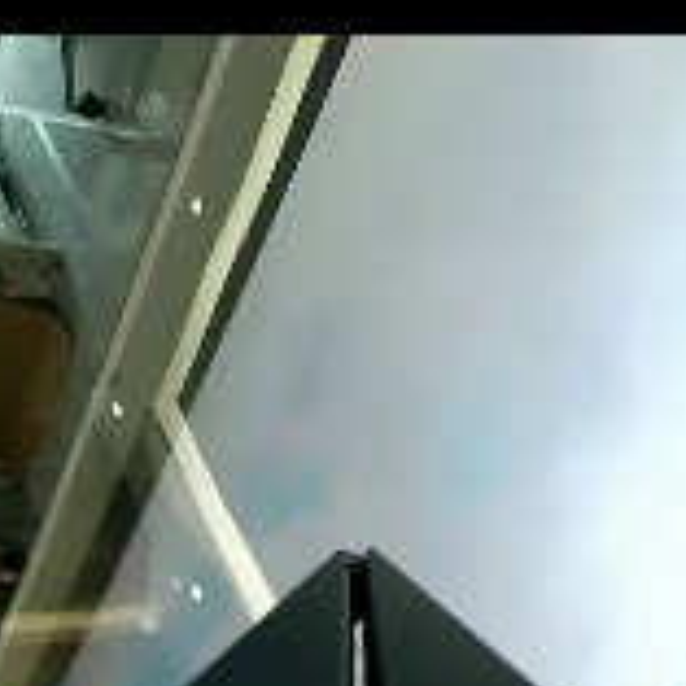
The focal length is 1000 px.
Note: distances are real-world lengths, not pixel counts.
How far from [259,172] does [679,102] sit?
9.89 inches

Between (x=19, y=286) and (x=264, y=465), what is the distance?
2.193m

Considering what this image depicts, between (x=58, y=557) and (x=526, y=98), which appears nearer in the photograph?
(x=526, y=98)

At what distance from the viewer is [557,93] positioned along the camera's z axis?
0.416 meters

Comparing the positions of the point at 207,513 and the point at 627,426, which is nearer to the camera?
the point at 627,426

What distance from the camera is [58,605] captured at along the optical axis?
719 millimetres

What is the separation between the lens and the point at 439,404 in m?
0.450

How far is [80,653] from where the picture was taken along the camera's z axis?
69.4 cm

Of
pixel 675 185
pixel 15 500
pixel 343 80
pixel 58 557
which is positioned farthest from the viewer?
pixel 15 500

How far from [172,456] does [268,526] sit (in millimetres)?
111

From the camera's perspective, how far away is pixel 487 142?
442 millimetres

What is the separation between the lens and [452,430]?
44.1 cm

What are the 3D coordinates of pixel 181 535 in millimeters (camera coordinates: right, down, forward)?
(-99, 118, 605)

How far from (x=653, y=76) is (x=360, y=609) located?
29.9 cm

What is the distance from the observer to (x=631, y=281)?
38.1 cm

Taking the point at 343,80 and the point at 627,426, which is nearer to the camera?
the point at 627,426

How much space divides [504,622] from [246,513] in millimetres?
191

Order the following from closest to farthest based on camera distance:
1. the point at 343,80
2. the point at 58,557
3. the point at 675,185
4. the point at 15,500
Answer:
1. the point at 675,185
2. the point at 343,80
3. the point at 58,557
4. the point at 15,500

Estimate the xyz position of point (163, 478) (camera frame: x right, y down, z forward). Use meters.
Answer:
(-0.114, 0.086, 0.626)

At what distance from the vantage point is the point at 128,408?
65.5cm

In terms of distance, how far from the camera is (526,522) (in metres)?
0.404

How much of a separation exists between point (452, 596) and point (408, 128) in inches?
8.42

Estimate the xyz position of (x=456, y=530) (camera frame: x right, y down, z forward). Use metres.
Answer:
(0.049, 0.081, 0.433)
